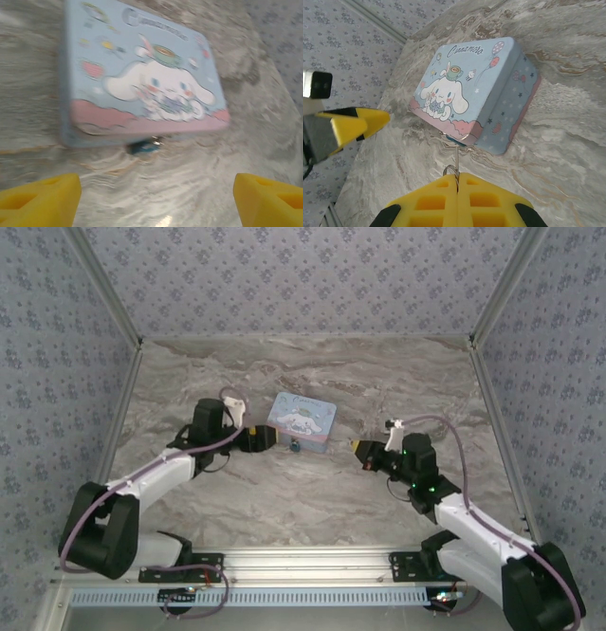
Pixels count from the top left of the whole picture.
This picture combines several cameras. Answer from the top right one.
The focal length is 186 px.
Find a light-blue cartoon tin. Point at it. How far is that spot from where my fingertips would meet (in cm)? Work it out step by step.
Where the fingertips would meet: at (457, 183), depth ≈ 9.3 cm
Light-blue cartoon tin: at (468, 89), depth ≈ 21.7 cm
Ahead = object depth - fingertip depth = 21.7 - 9.3 = 12.4 cm
Right of the fingertips ≈ 1.5 cm
Down from the fingertips ≈ -6.4 cm
Distance = √(ahead² + right² + down²) = √(12.4² + 1.5² + (-6.4)²) = 14.0 cm
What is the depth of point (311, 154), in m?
0.23
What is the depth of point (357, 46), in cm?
74.3
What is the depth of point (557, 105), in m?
0.21
